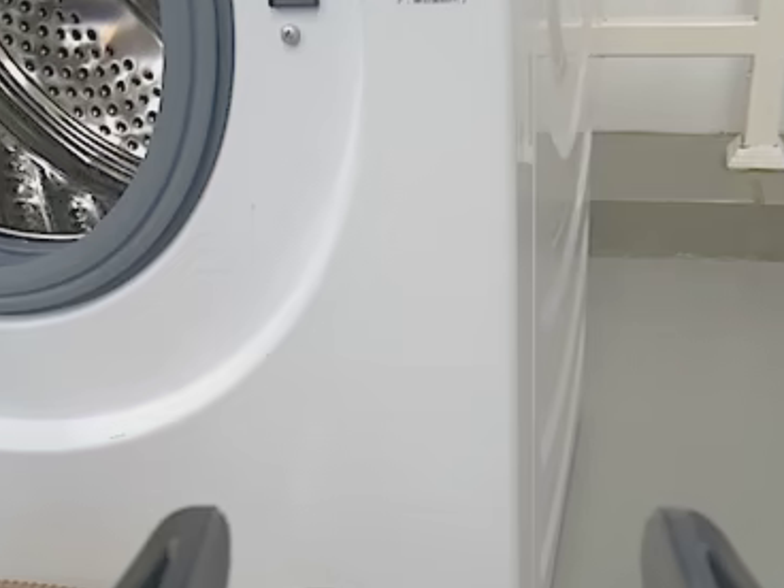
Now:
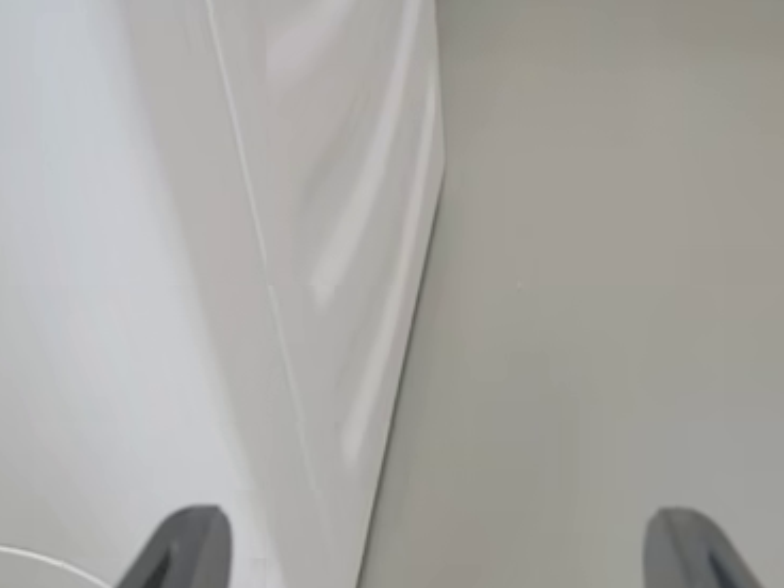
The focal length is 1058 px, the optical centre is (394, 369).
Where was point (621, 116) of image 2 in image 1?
[716, 364]
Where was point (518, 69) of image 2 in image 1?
[637, 326]
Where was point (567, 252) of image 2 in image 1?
[678, 459]
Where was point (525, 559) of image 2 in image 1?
out of view
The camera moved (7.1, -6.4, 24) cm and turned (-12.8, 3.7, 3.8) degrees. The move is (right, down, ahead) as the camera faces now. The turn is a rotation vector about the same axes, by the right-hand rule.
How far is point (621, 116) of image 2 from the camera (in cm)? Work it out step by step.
Same point in image 1: (716, 364)
Lens distortion: small
Corrected for the turn = (716, 364) rotated by (12.8, -3.7, -3.8) degrees = (642, 106)
Parallax in x = 642 - 621 = 21 px
Pixels from centre = 642 - 394 = 248 px
Depth = (focal length · move right - pixels from centre · move ahead) / parallax = (1058 · 7.1 - 248 · 24) / 21 = (7511.8 - 5952) / 21 = 1559.8 / 21 = 74.3 cm
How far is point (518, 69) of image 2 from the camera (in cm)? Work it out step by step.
Same point in image 1: (637, 326)
Lens distortion: small
Corrected for the turn = (637, 326) rotated by (12.8, -3.7, -3.8) degrees = (562, 71)
Parallax in x = 562 - 518 = 44 px
Pixels from centre = 562 - 394 = 168 px
Depth = (focal length · move right - pixels from centre · move ahead) / parallax = (1058 · 7.1 - 168 · 24) / 44 = (7511.8 - 4032) / 44 = 3479.8 / 44 = 79.1 cm
